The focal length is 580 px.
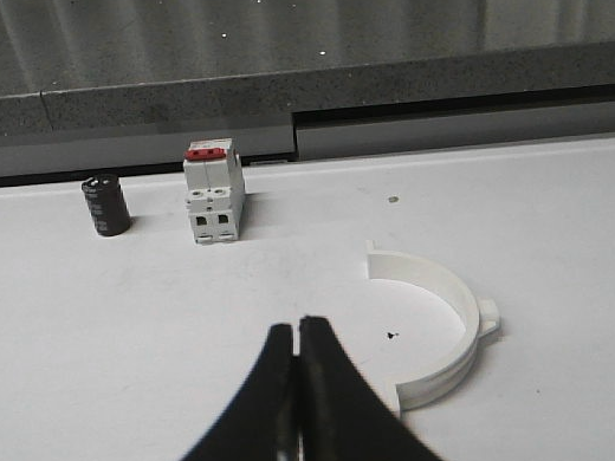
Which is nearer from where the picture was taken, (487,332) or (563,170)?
(487,332)

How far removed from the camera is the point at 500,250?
43.2 centimetres

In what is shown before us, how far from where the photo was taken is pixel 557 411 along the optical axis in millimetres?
309

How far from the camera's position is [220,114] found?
547 millimetres

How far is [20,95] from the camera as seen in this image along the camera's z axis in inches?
21.19

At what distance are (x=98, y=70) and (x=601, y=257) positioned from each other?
1.596 feet

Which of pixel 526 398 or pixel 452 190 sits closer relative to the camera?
pixel 526 398

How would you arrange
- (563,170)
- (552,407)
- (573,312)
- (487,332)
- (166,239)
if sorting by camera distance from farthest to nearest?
(563,170), (166,239), (573,312), (487,332), (552,407)

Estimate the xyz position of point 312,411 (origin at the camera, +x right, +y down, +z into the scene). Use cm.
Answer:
(0.1, 2.6, 8.6)

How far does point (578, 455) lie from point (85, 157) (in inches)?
19.71

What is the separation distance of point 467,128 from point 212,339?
342 mm

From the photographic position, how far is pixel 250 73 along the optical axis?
1.735 feet

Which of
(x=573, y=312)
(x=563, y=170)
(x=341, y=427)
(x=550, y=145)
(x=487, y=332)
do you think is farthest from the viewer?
(x=550, y=145)

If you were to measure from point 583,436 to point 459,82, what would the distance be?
328 mm

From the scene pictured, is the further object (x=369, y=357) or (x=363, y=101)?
(x=363, y=101)

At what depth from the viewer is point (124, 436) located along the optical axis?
0.320 meters

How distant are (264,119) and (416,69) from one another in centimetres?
15.4

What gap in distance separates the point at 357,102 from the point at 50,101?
288mm

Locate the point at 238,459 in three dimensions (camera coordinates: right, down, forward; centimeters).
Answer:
(-0.8, 2.7, 7.0)

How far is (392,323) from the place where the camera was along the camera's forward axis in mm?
377

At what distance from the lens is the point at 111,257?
46.9 cm

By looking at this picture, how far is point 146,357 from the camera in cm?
37.0

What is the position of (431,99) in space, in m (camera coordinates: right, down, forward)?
(0.114, -0.121, 0.537)
